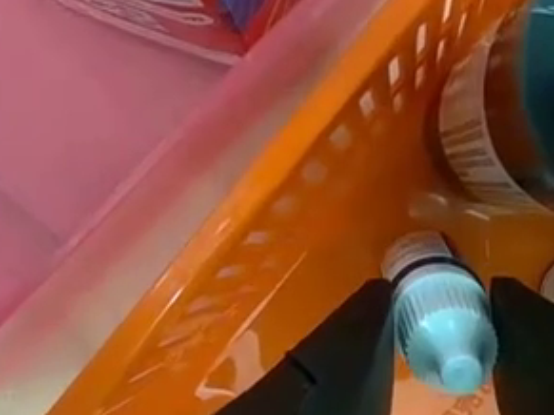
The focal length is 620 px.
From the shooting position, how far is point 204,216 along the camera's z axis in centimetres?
14.7

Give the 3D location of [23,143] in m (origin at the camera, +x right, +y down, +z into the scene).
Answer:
(-0.055, -0.014, 0.150)

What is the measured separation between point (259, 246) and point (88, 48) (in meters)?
0.071

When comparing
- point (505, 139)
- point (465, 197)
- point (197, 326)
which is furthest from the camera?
point (465, 197)

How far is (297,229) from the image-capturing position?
0.127 metres

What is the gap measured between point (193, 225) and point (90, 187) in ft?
0.079

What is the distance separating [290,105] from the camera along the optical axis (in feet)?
0.468

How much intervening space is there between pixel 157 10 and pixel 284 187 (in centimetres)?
3.0

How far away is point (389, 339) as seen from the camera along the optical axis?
88 millimetres

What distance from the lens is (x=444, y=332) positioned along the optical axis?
8.7cm

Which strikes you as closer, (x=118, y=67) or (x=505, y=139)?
(x=505, y=139)

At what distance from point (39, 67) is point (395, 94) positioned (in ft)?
0.279

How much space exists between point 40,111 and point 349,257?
0.249ft

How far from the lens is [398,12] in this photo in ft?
0.271

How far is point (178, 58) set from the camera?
0.146 metres

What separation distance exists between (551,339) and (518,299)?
0.015 meters

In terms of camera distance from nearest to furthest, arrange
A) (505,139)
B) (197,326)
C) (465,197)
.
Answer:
(505,139), (197,326), (465,197)

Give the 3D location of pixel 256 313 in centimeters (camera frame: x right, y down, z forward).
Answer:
(-0.4, 2.4, 14.2)

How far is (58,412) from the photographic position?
0.091m

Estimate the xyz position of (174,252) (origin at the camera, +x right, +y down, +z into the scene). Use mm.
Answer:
(-23, 10, 148)

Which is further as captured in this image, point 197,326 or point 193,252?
point 197,326

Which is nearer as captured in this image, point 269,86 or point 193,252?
point 193,252

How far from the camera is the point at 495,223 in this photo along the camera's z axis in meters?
0.135
